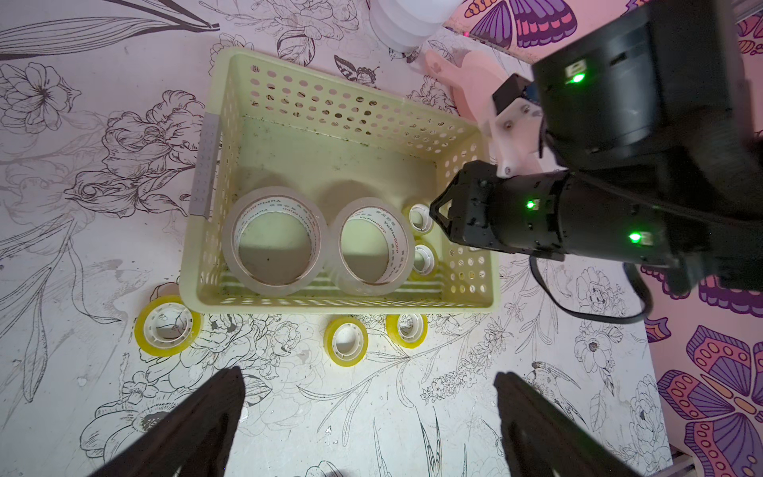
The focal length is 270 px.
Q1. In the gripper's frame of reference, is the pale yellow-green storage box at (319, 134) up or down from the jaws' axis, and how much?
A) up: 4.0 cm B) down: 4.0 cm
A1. A

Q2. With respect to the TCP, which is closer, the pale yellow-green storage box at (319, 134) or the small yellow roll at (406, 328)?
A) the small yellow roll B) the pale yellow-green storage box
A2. A

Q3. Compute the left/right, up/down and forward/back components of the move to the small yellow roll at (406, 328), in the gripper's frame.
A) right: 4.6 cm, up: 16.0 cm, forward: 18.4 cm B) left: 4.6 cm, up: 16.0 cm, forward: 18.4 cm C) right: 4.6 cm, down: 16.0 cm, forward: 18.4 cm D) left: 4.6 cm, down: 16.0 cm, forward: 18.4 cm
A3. C

